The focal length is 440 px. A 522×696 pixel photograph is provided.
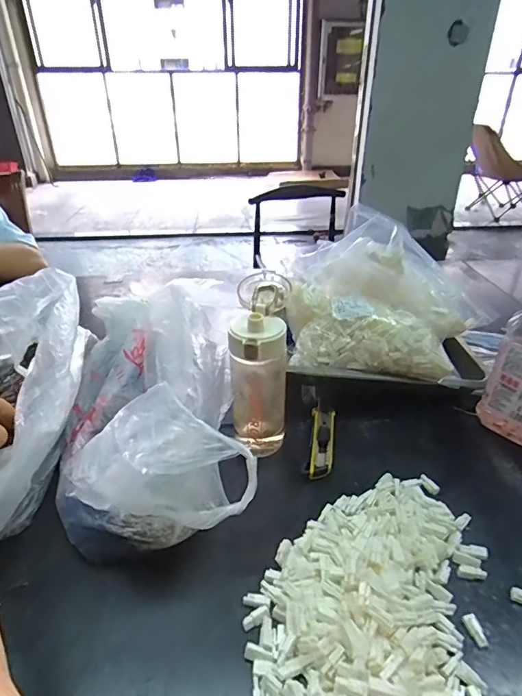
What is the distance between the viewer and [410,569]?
42.4cm

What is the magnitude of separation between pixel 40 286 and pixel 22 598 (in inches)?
17.14

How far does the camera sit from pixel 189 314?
25.93 inches

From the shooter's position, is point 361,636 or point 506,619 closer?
point 361,636

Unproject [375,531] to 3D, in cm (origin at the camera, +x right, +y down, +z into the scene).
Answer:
(11.8, 19.0, 44.9)

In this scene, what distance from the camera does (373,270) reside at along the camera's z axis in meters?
0.629

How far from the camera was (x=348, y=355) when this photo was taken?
0.604m

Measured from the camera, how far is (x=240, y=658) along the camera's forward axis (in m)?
0.372

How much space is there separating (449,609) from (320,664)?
0.439 feet

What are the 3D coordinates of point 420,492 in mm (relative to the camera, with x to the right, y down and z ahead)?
(186, 168, 508)

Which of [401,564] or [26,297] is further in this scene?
[26,297]

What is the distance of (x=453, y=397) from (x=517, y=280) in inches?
26.20

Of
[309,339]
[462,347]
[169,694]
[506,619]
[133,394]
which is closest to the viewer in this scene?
[169,694]

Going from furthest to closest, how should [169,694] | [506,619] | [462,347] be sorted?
[462,347]
[506,619]
[169,694]

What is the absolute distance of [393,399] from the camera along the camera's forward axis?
65.9cm

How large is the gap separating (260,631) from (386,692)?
11.1cm

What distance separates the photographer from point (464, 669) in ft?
1.173

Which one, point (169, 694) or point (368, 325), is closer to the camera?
point (169, 694)

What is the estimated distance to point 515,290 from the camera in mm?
1141

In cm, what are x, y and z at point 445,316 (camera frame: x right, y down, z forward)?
(25.9, -4.5, 61.0)

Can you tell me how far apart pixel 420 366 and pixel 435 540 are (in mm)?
231

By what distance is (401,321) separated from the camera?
1.961 feet

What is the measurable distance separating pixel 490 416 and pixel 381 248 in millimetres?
278
